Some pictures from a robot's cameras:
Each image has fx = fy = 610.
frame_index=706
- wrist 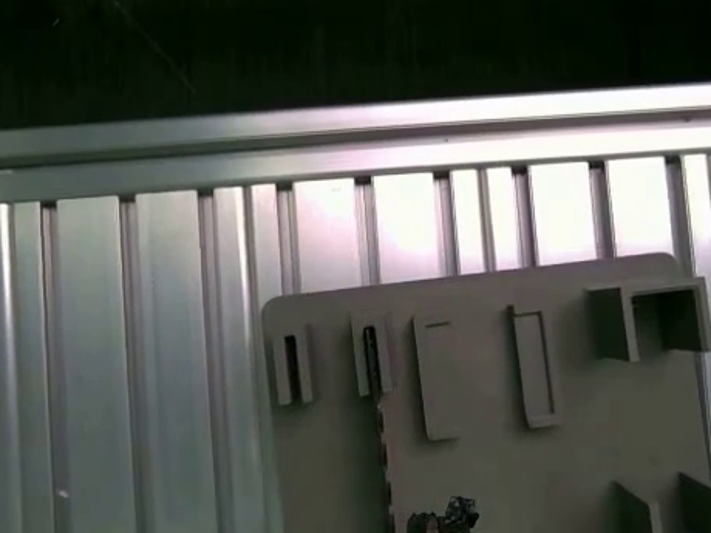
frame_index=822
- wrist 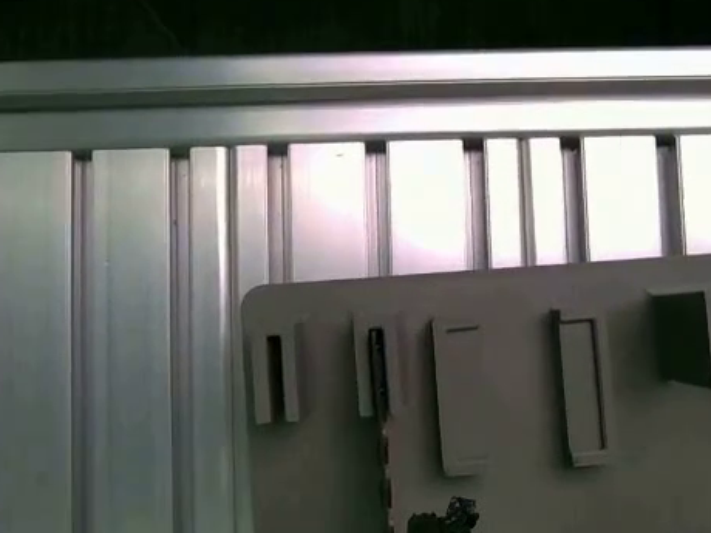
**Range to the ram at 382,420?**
0.213 metres

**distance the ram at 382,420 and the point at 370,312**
0.043 metres

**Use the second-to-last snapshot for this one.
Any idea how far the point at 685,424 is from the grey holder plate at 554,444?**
0.066 metres

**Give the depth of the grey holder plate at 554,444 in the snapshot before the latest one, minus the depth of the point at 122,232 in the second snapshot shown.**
0.038 metres

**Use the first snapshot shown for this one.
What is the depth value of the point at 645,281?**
0.256 metres

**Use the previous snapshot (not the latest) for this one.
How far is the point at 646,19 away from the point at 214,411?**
1.180 metres

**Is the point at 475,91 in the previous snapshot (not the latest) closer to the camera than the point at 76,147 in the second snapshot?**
No

